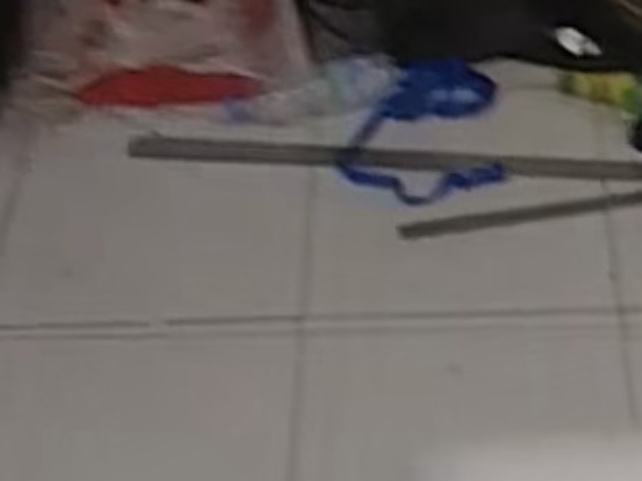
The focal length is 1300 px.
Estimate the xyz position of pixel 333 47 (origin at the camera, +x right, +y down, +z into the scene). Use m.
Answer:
(0.018, -0.267, 1.812)

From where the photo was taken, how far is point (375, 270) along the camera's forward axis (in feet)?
5.46

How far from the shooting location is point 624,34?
1.93 metres

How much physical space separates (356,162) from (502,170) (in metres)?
0.20

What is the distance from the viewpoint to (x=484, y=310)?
5.305 feet

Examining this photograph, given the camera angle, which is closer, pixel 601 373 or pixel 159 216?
pixel 601 373

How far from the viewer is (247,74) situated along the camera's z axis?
6.125 feet

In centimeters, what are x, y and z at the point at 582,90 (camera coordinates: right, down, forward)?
(36.8, -21.2, 181.2)

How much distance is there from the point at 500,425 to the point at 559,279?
219mm

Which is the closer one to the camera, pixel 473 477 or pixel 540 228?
pixel 473 477

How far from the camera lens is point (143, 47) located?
1930 mm

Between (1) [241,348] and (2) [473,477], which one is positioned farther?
(1) [241,348]

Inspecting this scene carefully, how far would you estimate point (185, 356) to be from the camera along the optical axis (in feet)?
5.36

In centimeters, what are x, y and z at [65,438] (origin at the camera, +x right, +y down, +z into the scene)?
(-29.5, 23.1, 158.6)

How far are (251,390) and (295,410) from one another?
62mm

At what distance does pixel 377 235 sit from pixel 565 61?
408mm

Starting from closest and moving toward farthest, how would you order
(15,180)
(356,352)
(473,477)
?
1. (473,477)
2. (356,352)
3. (15,180)

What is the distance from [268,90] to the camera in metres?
1.84

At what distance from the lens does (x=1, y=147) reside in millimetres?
1803

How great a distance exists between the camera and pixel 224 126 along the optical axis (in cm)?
180.8

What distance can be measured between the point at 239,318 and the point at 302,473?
0.748 ft

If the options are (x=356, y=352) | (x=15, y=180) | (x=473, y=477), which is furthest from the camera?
(x=15, y=180)

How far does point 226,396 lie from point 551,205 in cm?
49.2
